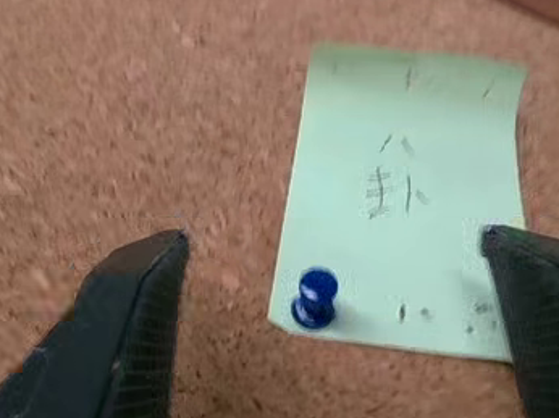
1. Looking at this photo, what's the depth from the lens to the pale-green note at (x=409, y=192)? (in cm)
14
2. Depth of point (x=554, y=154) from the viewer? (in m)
0.15
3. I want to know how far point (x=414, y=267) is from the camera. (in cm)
13
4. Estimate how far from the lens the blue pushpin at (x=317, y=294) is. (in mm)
112
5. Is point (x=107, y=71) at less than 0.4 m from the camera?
Yep.
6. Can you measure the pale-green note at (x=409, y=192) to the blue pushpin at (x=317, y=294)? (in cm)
4
